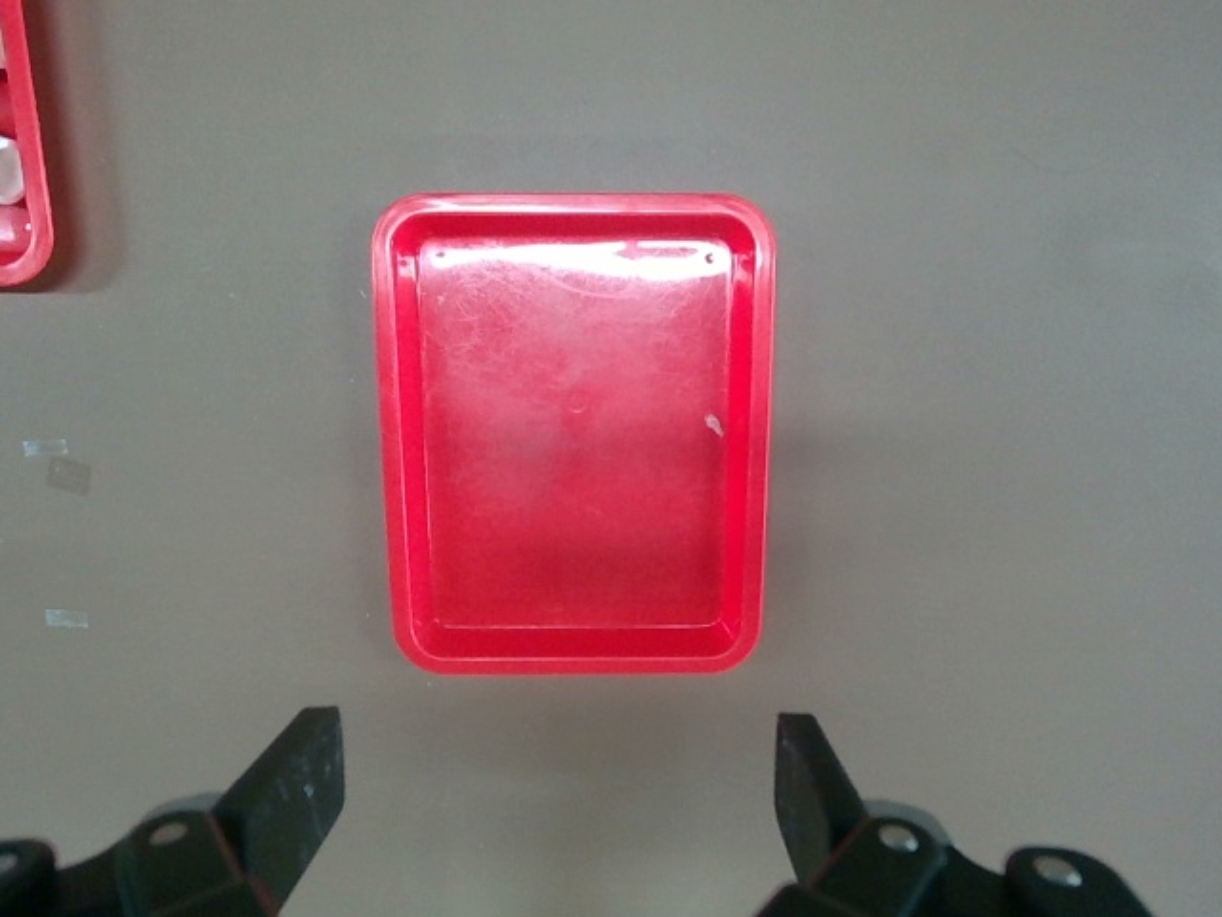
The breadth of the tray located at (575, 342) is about 0.262 metres.
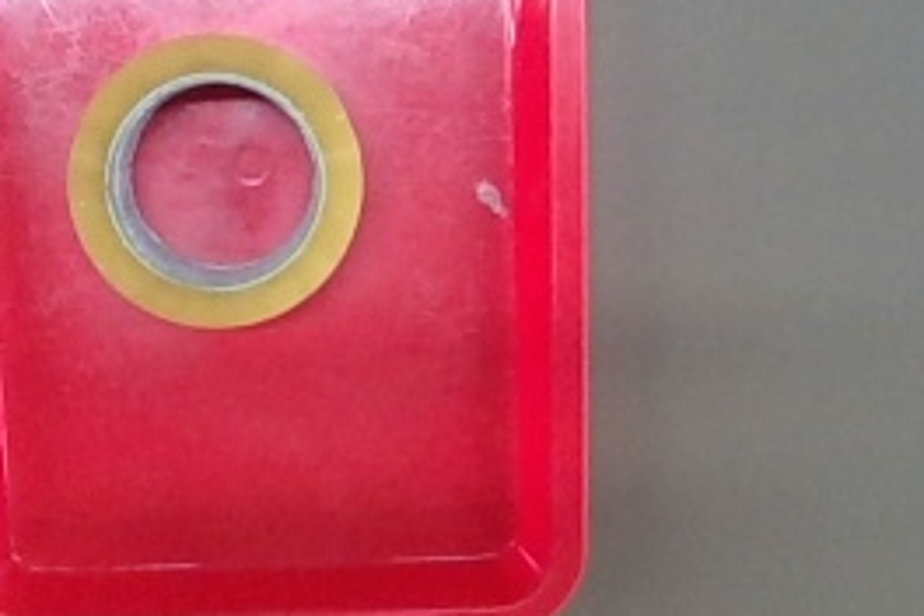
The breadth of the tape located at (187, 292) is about 0.112 metres.
